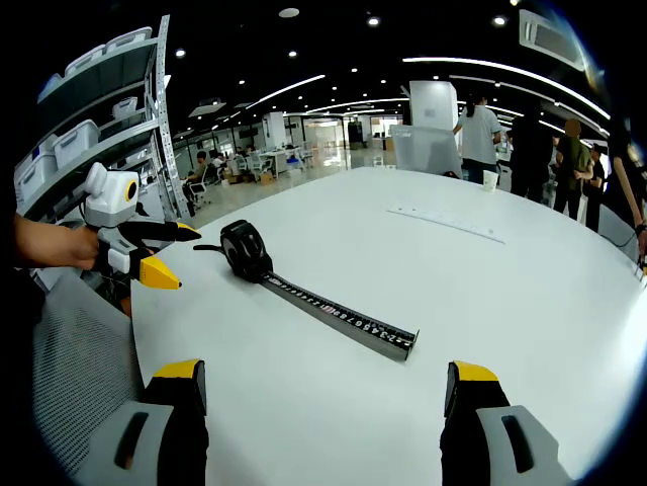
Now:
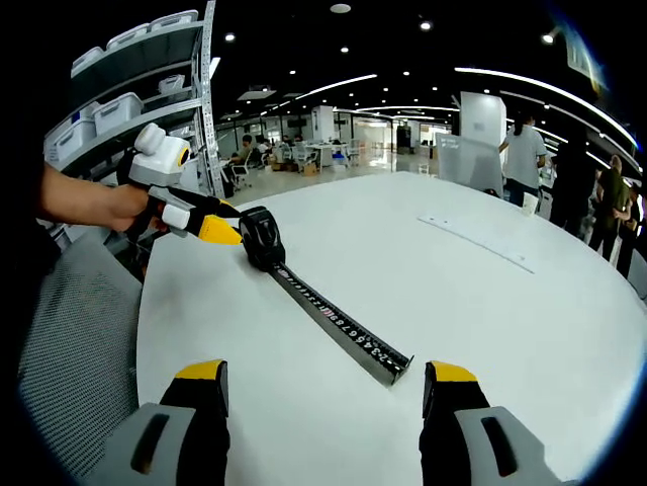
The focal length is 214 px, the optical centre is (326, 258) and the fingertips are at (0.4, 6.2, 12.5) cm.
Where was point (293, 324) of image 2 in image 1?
[294, 325]
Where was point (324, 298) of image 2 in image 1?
[322, 297]
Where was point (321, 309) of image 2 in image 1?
[322, 307]
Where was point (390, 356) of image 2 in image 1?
[397, 335]
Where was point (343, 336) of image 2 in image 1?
[350, 328]
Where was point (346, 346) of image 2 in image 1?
[355, 336]
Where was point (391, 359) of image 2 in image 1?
[400, 338]
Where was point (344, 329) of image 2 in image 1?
[349, 321]
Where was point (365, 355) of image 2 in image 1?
[374, 340]
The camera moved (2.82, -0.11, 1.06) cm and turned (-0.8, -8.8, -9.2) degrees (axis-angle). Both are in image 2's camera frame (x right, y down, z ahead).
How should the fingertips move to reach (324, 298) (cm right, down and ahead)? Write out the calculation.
Same point in image 1: (322, 297)
Lens distortion: small
Corrected for the turn = (322, 297) rotated by (0.8, 8.8, 9.2) degrees = (349, 296)
Shift in x = 349 − 324 = 25 px
Pixels from centre = 349 − 326 = 23 px
Depth = (focal length × move right − pixels from centre × move ahead) / shift = (214 × 2.82 − 23 × 1.06) / 25 = (603.48 − 24.38) / 25 = 579.1 / 25 = 23.2 cm
Right of the camera = (x − centre x) × depth / focal length = (324 − 326) × 23.2 / 214 = -0.2 cm
Down from the camera = (y − centre y) × depth / focal length = (298 − 258) × 23.2 / 214 = 4.3 cm
From the fingertips = (right, down, depth) − fingertips = (-0.2, 4.3, 23.2) − (0.4, 6.2, 12.5) = (-0.6, -1.9, 10.7) cm
Would the fingertips close on that exact spot? no
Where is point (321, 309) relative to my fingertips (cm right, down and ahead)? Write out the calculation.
Same point in image 1: (322, 307)
Lens distortion: small
Corrected for the turn = (322, 307) rotated by (0.8, 8.8, 9.2) degrees = (347, 306)
Shift in x = 347 − 321 = 26 px
Pixels from centre = 347 − 326 = 21 px
Depth = (focal length × move right − pixels from centre × move ahead) / shift = (214 × 2.82 − 21 × 1.06) / 26 = (603.48 − 22.26) / 26 = 581.22 / 26 = 22.4 cm
Right of the camera = (x − centre x) × depth / focal length = (321 − 326) × 22.4 / 214 = -0.5 cm
Down from the camera = (y − centre y) × depth / focal length = (309 − 258) × 22.4 / 214 = 5.3 cm
From the fingertips = (right, down, depth) − fingertips = (-0.5, 5.3, 22.4) − (0.4, 6.2, 12.5) = (-0.9, -0.9, 9.9) cm
Would the fingertips close on that exact spot? no
